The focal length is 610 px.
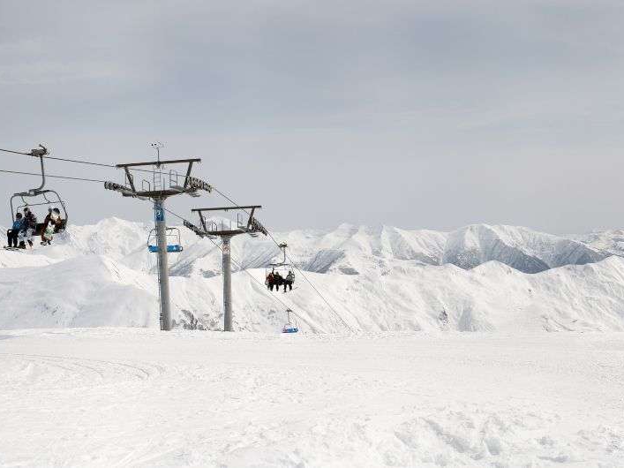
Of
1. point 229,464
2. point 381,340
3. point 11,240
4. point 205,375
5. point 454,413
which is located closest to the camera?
point 229,464

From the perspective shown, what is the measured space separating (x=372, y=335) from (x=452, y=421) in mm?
19625

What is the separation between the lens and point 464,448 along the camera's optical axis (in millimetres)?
10803

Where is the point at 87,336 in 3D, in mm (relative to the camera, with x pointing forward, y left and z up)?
(30675, 11263, -5171)

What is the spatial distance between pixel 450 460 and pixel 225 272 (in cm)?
3466

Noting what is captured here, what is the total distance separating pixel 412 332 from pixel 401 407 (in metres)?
20.7

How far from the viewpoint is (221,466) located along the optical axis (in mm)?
9742

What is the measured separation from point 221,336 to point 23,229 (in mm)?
11955

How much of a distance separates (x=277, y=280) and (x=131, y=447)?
29.9 metres

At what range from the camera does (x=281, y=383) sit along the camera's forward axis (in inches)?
669

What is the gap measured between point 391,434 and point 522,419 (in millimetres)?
2652

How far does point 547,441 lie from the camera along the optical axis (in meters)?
10.9

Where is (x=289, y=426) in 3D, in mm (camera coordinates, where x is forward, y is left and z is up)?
(11963, 431, -3742)

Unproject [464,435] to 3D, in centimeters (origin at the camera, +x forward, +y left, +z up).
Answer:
(1111, -275, -363)

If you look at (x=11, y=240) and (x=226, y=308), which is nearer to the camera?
(x=11, y=240)

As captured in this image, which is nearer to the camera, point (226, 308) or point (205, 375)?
point (205, 375)

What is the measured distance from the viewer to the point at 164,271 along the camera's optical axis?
3486 centimetres

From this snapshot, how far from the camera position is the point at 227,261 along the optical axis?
43780 mm

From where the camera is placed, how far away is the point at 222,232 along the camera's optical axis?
42715 mm

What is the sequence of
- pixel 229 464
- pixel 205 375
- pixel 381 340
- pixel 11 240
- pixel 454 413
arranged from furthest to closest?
pixel 381 340 > pixel 11 240 > pixel 205 375 > pixel 454 413 > pixel 229 464

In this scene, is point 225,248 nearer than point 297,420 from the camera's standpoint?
No

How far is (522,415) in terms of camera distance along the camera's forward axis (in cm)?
1231

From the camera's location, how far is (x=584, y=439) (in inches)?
434
